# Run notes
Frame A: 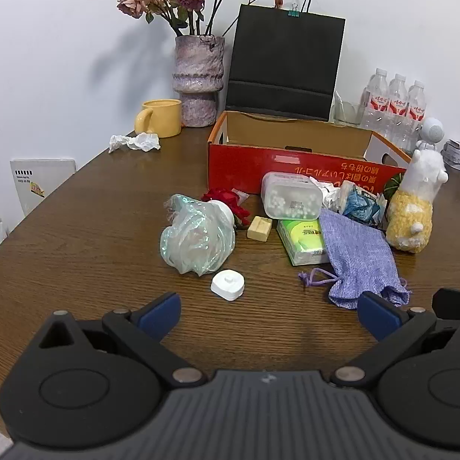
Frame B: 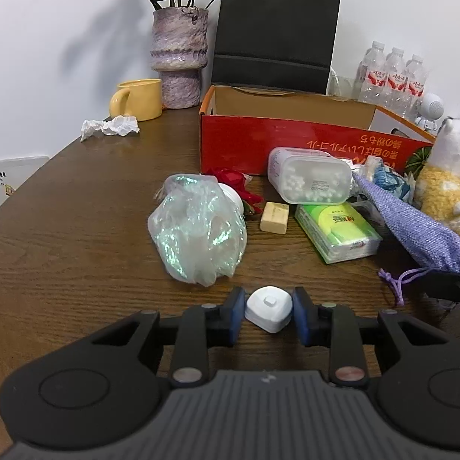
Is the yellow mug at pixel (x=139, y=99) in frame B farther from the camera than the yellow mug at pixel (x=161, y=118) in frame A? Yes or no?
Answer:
No
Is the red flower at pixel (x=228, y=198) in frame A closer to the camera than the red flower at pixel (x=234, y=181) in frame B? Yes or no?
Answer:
No
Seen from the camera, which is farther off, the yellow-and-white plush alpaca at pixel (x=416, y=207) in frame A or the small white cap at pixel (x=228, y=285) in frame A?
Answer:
The yellow-and-white plush alpaca
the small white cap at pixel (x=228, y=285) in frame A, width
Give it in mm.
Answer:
30mm
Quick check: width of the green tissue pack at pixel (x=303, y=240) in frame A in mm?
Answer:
42mm
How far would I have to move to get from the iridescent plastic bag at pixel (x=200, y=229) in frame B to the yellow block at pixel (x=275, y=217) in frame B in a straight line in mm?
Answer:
95mm
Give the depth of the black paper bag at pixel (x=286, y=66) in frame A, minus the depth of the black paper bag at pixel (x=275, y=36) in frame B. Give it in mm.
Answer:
88mm
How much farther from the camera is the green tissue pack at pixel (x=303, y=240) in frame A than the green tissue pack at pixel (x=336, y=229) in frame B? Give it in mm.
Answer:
67mm
